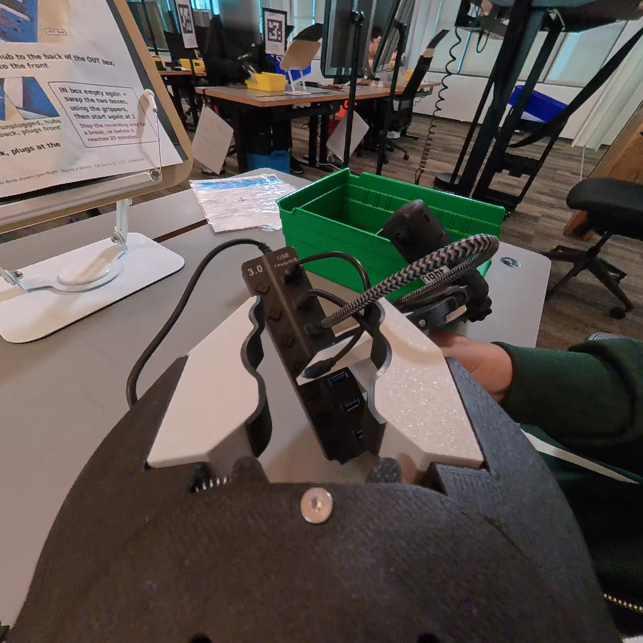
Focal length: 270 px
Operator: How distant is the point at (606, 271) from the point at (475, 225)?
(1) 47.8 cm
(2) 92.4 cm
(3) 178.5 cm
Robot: 3
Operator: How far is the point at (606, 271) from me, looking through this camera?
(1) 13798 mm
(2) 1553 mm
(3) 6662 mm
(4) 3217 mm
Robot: 2
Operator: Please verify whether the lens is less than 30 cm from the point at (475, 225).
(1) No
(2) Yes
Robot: 1
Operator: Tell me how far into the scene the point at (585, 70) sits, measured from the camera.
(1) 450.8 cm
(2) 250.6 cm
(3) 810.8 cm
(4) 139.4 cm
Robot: 1
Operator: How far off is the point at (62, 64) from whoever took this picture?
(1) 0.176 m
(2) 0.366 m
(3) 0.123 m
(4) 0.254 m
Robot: 4
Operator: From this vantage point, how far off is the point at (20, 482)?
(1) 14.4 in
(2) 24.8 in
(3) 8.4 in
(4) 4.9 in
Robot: 3
